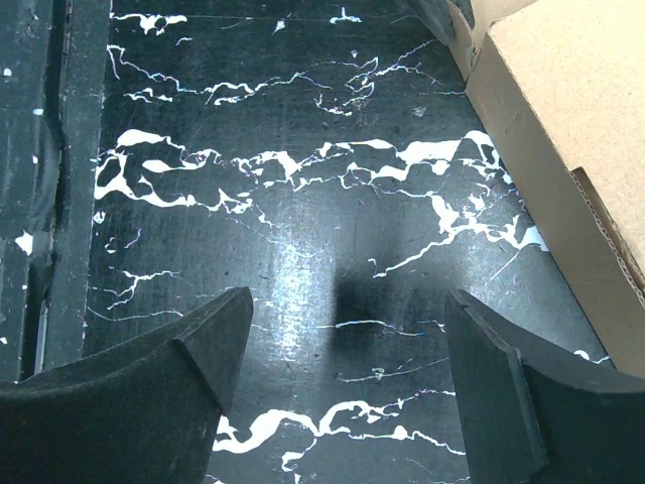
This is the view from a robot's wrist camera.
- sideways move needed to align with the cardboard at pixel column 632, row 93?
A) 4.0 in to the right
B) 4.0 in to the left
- A
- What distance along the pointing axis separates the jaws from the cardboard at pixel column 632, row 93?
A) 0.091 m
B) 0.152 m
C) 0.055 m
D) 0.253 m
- C
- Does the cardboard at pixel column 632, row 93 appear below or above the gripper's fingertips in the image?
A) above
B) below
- A
